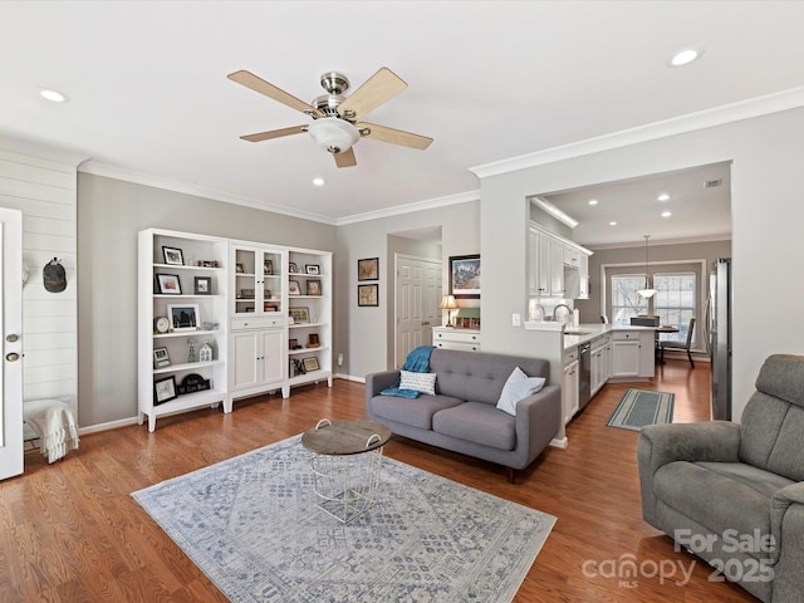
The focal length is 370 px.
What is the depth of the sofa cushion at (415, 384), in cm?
365.8
